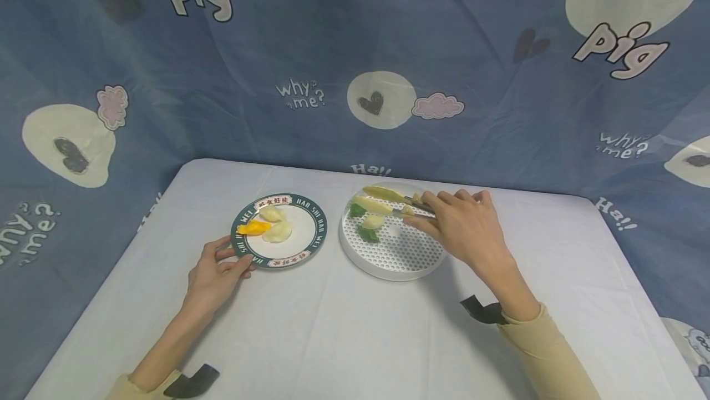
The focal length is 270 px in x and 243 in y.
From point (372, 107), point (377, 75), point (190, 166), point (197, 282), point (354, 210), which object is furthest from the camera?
point (190, 166)

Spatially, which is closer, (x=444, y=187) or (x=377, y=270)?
(x=377, y=270)

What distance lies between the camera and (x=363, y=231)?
531mm

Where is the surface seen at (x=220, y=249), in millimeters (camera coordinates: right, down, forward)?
(-264, 102, 494)

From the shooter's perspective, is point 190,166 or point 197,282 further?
point 190,166

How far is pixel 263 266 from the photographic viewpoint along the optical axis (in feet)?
1.565

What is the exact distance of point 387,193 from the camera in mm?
513

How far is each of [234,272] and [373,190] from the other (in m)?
0.284

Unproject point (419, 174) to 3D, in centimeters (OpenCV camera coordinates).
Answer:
(13.5, -6.9, 65.5)

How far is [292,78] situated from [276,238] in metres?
0.325

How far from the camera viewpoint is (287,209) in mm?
559

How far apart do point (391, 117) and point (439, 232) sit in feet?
0.865

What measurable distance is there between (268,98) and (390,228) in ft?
1.217

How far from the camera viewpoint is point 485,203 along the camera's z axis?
407 mm

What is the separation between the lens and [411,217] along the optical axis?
1.434 feet

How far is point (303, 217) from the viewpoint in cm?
55.0

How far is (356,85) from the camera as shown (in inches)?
18.31

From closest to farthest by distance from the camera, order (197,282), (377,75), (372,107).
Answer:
(197,282)
(377,75)
(372,107)

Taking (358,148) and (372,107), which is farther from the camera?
(358,148)

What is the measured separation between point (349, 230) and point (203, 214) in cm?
29.5

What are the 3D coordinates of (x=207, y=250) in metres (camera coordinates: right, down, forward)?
(-0.257, 0.094, 0.441)

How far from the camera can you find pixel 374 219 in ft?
1.858

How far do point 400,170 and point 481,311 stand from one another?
0.372m
